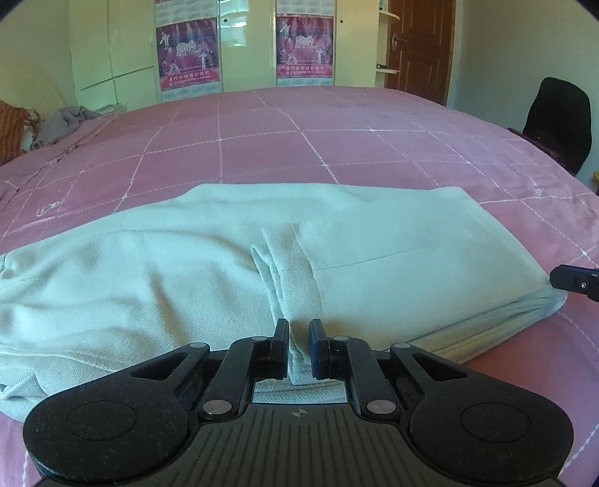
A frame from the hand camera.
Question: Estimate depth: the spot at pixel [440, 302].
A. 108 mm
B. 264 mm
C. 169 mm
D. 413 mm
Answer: C

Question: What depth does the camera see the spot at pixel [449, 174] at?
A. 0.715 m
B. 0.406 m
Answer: B

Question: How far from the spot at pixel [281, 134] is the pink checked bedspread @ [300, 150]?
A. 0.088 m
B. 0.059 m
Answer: A

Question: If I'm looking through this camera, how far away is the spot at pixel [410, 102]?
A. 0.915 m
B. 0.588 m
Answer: A

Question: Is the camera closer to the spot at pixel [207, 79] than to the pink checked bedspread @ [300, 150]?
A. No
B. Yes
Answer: A

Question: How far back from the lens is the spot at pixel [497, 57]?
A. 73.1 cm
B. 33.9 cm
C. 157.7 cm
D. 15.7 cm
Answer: C

